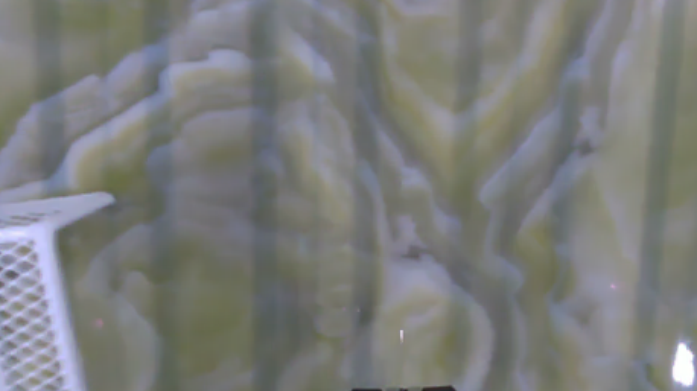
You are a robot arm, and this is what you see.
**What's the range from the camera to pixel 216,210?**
28.7 centimeters.

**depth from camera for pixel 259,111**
28.1 centimeters.

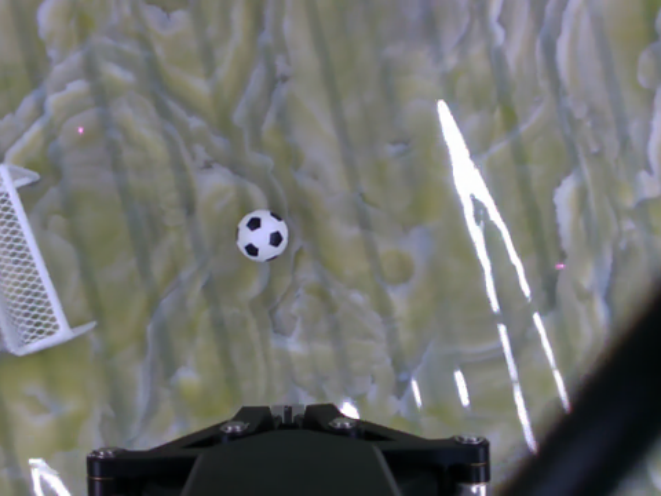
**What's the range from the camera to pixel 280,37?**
44.3 centimeters.

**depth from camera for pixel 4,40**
42.3 centimeters.

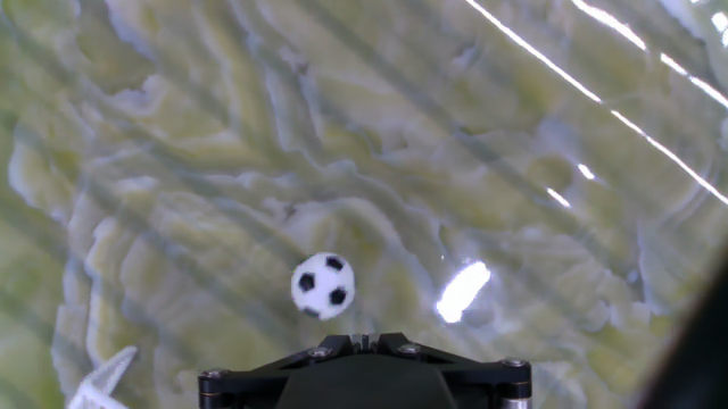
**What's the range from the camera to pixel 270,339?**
30.0 centimeters.

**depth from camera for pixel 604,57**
30.3 centimeters.

